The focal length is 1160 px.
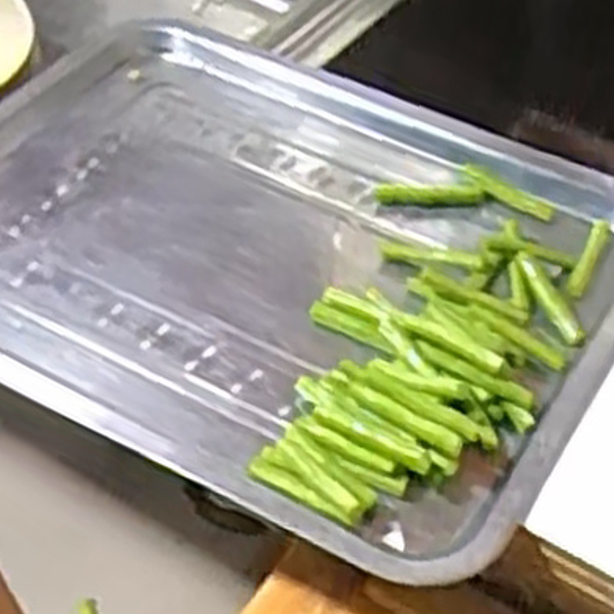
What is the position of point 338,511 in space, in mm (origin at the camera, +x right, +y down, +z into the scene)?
(12, 80, 454)

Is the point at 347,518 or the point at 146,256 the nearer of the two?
the point at 347,518

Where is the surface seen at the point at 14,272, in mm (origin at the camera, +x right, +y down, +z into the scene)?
(-135, -16, 562)

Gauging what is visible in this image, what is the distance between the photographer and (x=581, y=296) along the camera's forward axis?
0.544 metres

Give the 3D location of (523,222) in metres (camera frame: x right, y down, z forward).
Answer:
(0.109, -0.043, 0.579)

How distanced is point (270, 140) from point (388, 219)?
8.9cm

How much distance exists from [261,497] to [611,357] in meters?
0.171

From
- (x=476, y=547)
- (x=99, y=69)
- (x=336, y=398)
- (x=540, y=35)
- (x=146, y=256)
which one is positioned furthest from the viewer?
(x=540, y=35)

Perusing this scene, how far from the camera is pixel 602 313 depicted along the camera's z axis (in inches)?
20.91

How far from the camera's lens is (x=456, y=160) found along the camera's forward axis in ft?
1.985

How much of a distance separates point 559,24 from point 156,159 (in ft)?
1.774

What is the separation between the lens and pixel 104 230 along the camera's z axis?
1.919 feet

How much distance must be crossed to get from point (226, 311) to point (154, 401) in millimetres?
63

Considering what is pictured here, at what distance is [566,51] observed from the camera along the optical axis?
1.066 metres

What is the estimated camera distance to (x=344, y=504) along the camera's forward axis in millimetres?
455

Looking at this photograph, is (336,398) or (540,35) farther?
(540,35)

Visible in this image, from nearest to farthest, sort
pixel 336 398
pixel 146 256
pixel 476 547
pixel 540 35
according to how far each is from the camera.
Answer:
pixel 476 547
pixel 336 398
pixel 146 256
pixel 540 35

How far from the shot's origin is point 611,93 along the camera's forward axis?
1068 millimetres

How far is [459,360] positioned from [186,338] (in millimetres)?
126

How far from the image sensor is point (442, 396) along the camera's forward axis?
48.0cm

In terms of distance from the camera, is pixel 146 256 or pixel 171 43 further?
pixel 171 43

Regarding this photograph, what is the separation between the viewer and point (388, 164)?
0.616 meters

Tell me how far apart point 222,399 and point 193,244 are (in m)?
0.102
